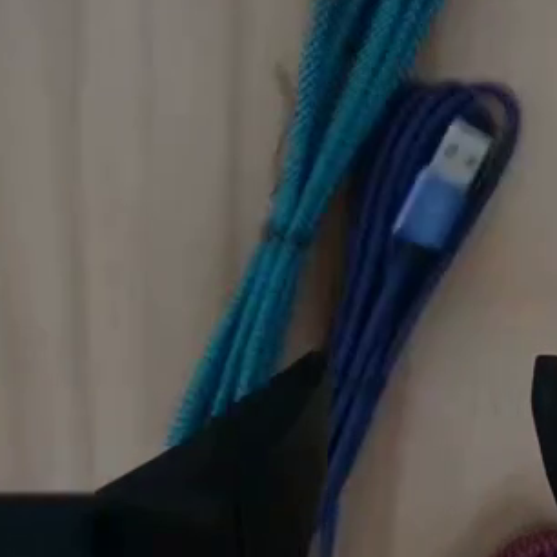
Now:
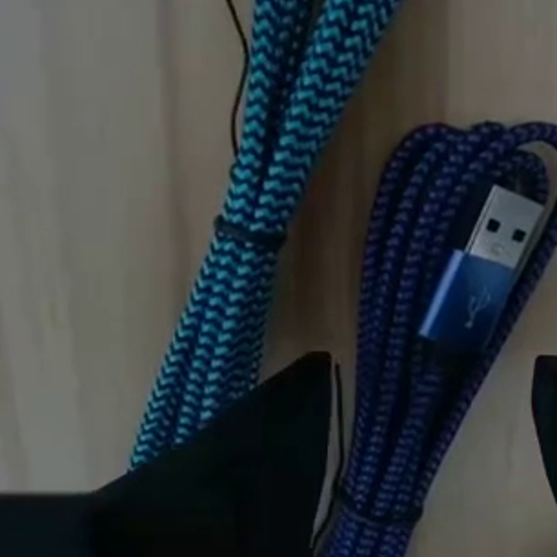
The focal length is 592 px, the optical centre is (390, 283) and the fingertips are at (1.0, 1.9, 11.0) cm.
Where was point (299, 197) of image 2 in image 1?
[331, 198]
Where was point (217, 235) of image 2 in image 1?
[263, 232]
